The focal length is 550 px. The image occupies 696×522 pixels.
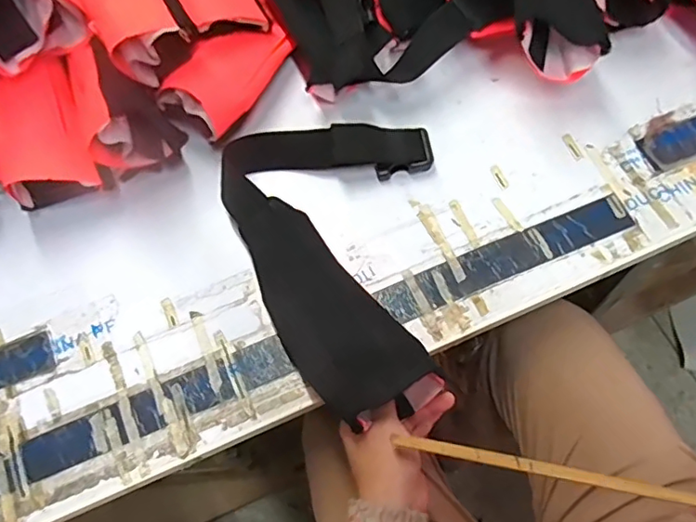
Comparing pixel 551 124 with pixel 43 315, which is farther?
pixel 551 124

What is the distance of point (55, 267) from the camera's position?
1.759ft

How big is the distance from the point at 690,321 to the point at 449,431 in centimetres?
64.8

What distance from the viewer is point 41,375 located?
488 mm

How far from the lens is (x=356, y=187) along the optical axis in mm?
564

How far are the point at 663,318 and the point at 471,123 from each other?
0.89 meters

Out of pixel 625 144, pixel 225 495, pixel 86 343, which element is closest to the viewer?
pixel 86 343

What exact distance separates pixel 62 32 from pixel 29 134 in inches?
3.99

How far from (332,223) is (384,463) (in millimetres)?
248

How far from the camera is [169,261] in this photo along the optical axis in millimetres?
534

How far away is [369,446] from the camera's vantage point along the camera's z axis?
40.0 centimetres

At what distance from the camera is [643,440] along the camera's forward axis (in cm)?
51.3

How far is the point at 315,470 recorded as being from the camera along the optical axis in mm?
551

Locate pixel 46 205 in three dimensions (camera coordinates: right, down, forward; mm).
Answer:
(-300, -50, 566)

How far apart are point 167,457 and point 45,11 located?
0.38 metres

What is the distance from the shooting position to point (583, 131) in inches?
22.37

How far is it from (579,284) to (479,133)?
185 mm

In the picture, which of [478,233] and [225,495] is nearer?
[478,233]

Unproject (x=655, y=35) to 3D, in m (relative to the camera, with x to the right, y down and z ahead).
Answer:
(0.329, -0.234, 0.617)

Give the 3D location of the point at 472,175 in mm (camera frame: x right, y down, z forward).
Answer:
(124, -81, 559)

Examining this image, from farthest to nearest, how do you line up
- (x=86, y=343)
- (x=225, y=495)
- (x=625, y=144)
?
1. (x=225, y=495)
2. (x=625, y=144)
3. (x=86, y=343)

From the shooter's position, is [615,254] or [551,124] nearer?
[615,254]

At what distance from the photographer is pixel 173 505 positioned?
88.6 cm
